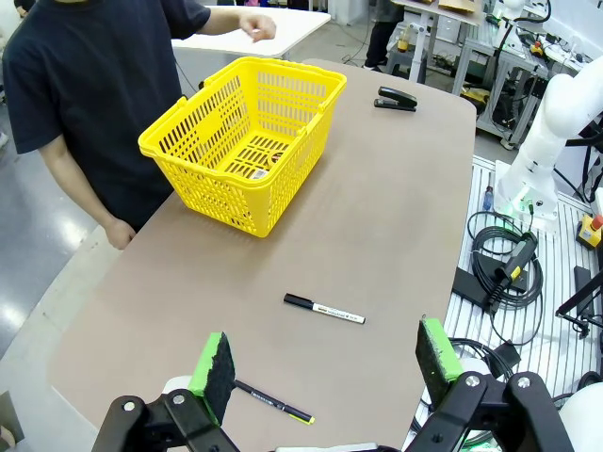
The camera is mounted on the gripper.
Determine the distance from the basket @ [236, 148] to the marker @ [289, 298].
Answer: Roughly 39.3 centimeters.
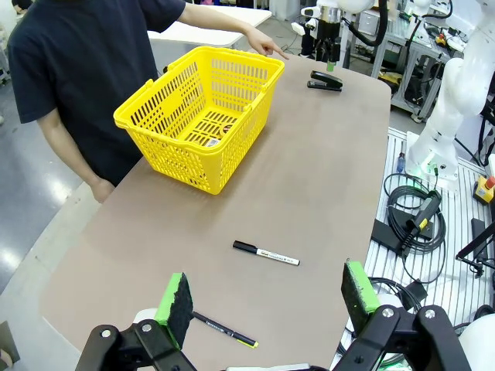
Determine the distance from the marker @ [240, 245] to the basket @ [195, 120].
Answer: Roughly 40.1 centimeters.
